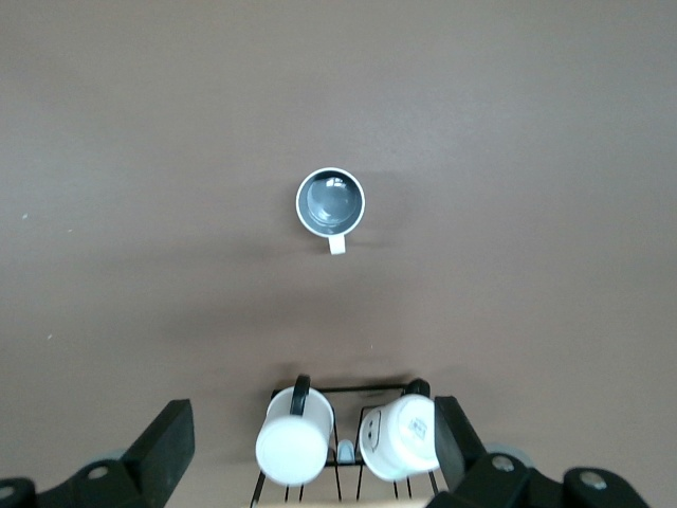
Query: In image space from the wrist cam, does the gripper go up or down toward the cup located at column 330, row 196?
Result: up
